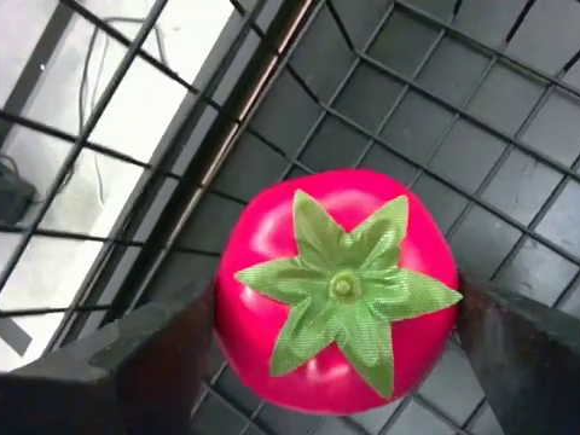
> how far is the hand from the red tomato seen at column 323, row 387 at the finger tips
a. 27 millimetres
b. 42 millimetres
a
